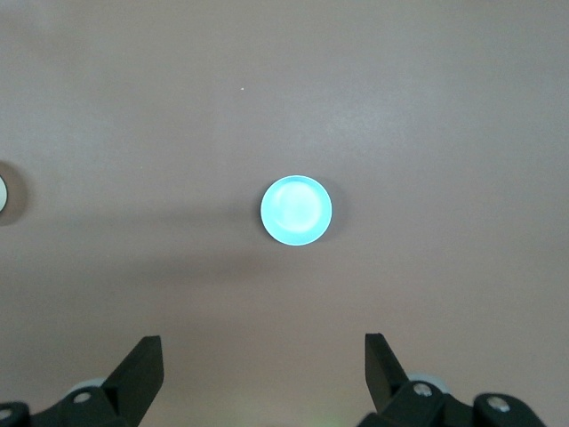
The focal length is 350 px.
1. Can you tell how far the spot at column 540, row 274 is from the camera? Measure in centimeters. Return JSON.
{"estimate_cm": 63.8}
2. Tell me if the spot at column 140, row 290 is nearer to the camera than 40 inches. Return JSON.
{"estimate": true}
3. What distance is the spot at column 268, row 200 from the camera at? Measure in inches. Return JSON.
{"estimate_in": 23.9}
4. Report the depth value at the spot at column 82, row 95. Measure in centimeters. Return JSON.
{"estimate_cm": 60.0}
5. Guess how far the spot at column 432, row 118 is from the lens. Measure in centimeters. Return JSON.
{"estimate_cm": 59.6}
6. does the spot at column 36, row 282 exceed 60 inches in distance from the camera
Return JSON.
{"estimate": false}
